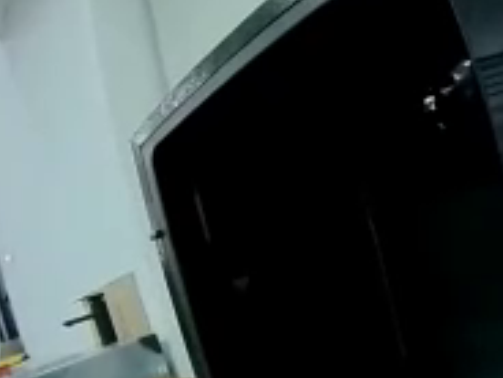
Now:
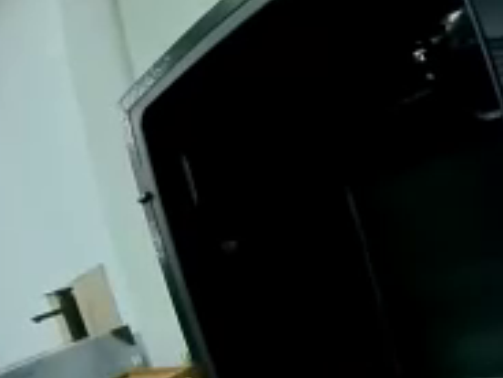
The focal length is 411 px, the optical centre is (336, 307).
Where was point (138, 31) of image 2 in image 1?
[171, 38]
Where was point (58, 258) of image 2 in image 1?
[90, 267]
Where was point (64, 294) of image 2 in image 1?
[95, 299]
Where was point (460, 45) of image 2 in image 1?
[472, 95]
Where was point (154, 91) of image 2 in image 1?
[167, 126]
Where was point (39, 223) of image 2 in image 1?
[74, 227]
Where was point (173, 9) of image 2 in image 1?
[204, 19]
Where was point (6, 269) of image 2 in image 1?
[42, 270]
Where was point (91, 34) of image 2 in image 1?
[124, 43]
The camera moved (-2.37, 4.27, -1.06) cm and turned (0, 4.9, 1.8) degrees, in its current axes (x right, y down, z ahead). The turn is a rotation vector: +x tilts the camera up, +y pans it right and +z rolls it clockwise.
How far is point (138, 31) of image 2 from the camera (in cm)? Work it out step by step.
Match in image 1: (171, 38)
Lens distortion: too large to triangulate
Depth by eye ≈ 110.8 cm
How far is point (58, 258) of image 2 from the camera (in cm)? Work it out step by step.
Match in image 1: (90, 267)
Lens distortion: too large to triangulate
Depth by eye ≈ 132.9 cm
